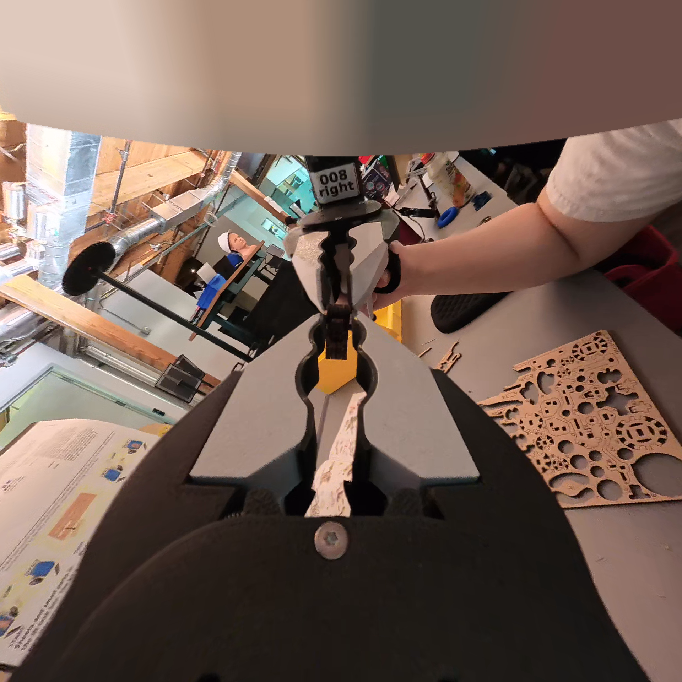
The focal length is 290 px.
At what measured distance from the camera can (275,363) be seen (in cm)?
9.9

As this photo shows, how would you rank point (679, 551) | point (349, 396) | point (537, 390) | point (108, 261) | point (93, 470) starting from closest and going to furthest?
point (679, 551)
point (537, 390)
point (93, 470)
point (349, 396)
point (108, 261)

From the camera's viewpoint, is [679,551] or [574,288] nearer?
[679,551]

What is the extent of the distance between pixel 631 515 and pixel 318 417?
0.608 metres

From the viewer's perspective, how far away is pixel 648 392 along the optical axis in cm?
24.8

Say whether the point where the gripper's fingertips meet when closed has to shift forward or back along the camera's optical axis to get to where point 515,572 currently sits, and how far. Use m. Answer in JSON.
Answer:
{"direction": "back", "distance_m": 0.107}

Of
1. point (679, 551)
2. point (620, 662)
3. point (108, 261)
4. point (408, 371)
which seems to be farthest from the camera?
point (108, 261)

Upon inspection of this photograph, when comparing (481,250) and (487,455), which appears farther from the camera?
(481,250)

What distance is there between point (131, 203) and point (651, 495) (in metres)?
6.212

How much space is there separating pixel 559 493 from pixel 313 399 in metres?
0.651

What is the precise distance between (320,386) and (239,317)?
9.098 ft

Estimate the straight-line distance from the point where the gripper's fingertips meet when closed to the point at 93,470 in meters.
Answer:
0.554

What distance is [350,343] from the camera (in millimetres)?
625

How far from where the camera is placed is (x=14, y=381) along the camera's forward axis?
312.1 cm

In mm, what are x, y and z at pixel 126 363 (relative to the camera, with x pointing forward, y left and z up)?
(4331, 3244, -341)

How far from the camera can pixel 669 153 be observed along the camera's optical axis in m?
0.217

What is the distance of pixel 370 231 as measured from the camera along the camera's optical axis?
0.208m

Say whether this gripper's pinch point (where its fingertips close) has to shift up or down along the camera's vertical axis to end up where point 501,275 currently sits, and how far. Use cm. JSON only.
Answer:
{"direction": "up", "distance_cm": 5.9}

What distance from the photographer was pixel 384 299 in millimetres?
303

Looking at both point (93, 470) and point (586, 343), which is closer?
point (586, 343)

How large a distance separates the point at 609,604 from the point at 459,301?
1.302ft

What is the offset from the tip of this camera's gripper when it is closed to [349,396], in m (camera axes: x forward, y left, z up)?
(0.529, -0.020, -0.148)

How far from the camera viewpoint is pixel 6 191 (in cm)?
217.6

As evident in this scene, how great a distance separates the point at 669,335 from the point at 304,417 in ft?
1.173

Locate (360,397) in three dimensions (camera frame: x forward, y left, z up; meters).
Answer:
(0.633, -0.043, -0.125)

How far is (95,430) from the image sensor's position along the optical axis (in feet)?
1.664

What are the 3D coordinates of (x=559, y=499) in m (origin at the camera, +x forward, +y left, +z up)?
(0.255, -0.196, -0.142)
